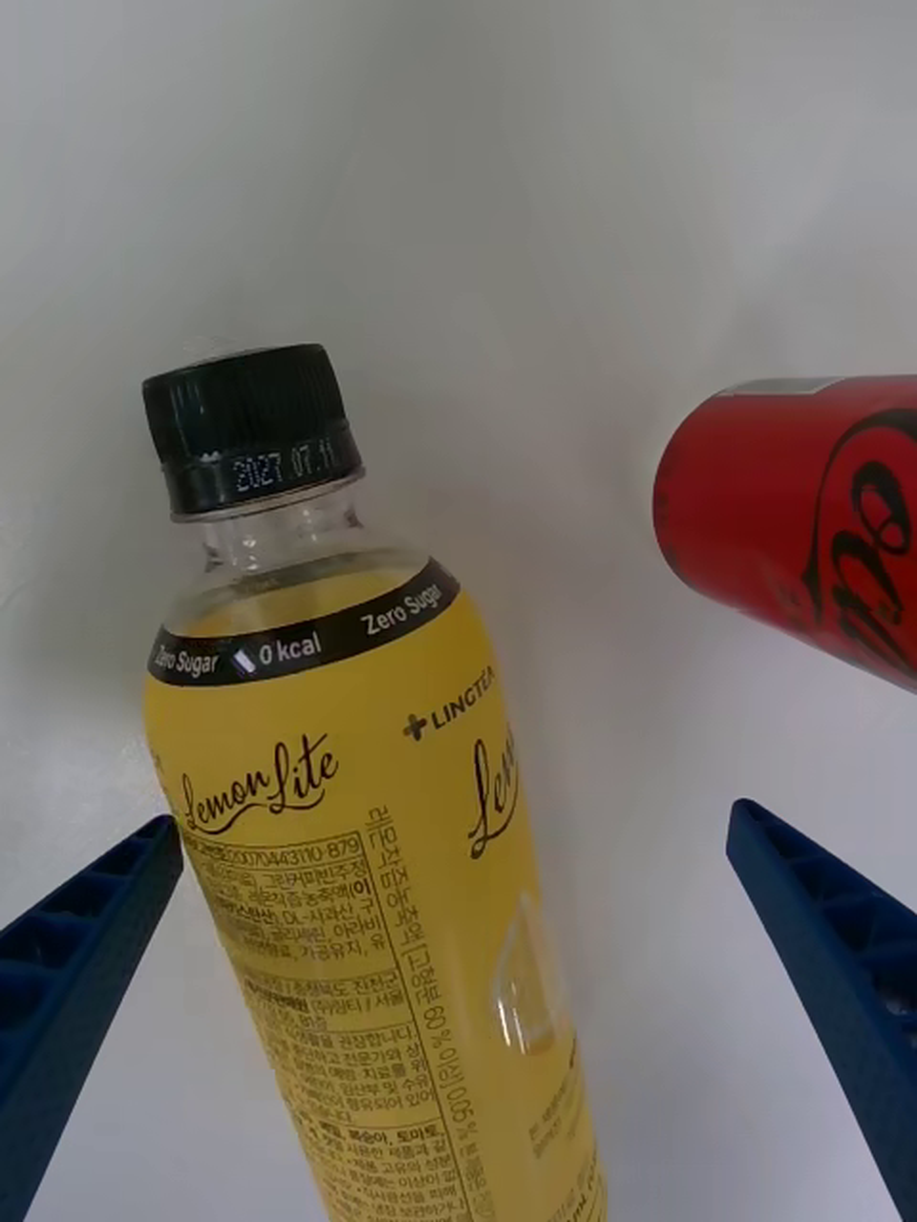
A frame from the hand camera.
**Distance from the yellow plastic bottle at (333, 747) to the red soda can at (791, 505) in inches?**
3.4 in or so.

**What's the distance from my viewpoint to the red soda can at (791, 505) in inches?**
The camera is 5.0 in from the red soda can at (791, 505).

